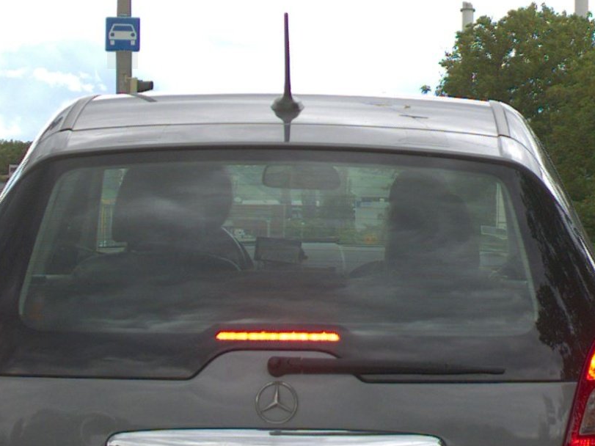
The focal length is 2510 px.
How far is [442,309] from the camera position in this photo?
555 cm

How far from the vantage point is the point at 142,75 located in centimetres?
4631

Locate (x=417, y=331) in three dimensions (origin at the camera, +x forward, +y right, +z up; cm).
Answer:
(514, 24, -22)

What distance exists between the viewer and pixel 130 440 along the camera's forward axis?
16.7 feet

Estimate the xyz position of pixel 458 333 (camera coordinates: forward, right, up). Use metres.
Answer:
(5.22, 0.33, -0.23)

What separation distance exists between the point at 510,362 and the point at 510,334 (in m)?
0.08

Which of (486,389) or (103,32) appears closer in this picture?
(486,389)

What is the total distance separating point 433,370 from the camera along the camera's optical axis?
5110mm

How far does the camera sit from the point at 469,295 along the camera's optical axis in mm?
5059

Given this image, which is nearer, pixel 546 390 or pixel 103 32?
pixel 546 390

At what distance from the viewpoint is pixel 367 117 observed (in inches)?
217

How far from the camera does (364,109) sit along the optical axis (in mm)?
5636

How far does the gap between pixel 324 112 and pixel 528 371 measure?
41.0 inches

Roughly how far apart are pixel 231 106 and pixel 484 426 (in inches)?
57.7

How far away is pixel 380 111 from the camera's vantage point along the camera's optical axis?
582 centimetres

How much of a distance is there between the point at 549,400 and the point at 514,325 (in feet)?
0.57

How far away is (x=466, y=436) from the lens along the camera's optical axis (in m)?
5.06

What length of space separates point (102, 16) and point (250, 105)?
124 feet

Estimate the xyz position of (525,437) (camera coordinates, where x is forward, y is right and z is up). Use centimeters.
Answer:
(510, 46, -43)

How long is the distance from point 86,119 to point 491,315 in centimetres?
110
